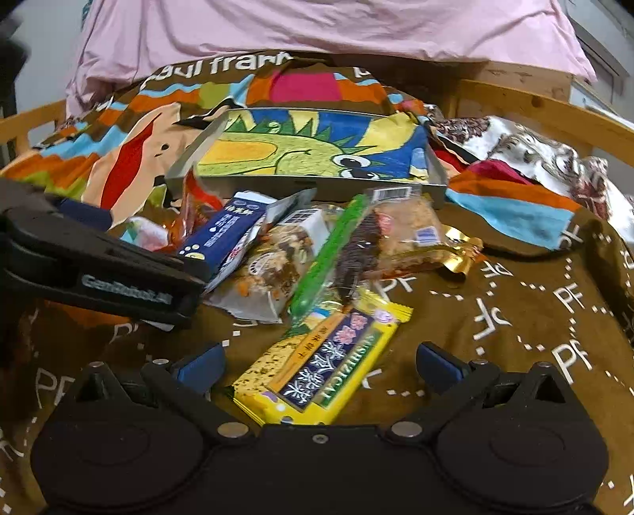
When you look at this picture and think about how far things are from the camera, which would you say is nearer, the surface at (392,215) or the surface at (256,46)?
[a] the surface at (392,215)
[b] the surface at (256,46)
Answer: [a] the surface at (392,215)
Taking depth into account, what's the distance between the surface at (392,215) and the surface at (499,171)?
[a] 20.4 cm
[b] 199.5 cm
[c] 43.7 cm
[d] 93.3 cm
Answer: [a] 20.4 cm
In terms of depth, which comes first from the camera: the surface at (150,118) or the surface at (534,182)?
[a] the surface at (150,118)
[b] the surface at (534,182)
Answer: [b] the surface at (534,182)
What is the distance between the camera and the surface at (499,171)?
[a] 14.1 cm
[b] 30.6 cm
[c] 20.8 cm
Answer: [b] 30.6 cm
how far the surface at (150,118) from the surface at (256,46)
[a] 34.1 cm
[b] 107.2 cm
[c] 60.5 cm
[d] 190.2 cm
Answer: [a] 34.1 cm
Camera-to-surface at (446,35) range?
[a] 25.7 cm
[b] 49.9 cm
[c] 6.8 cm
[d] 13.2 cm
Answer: [b] 49.9 cm
